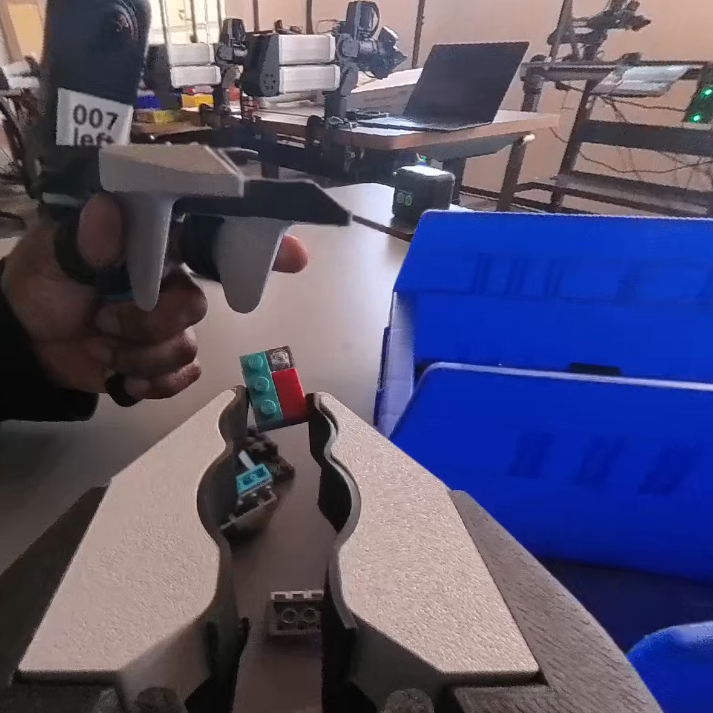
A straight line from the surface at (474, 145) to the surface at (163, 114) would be 159.3 cm long.
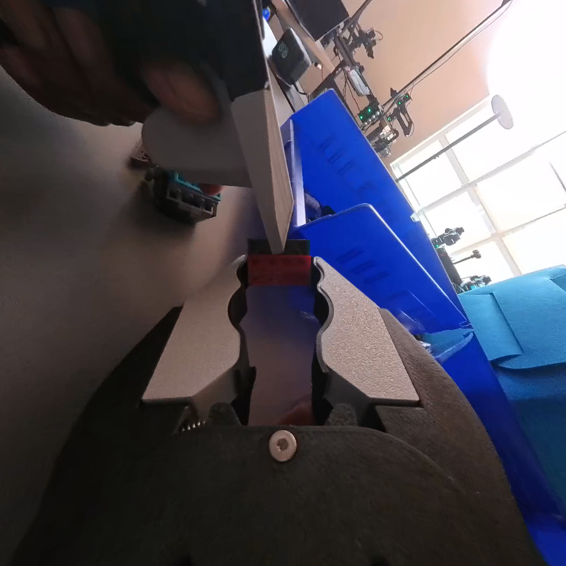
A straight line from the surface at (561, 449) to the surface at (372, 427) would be 42.3 cm long.
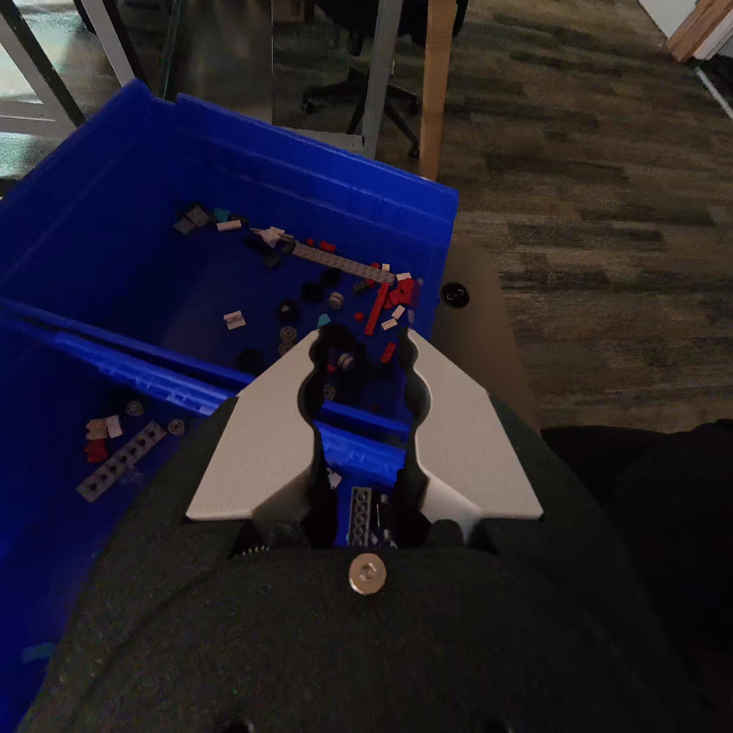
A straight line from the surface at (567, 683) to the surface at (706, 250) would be 268.2 cm long.
